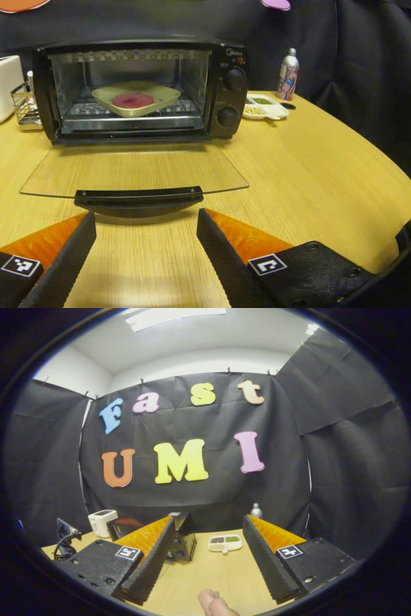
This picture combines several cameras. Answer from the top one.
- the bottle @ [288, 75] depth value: 56.1 cm
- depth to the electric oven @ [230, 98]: 31.9 cm
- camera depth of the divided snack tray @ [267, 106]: 51.3 cm
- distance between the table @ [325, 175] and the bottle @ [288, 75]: 37.3 cm
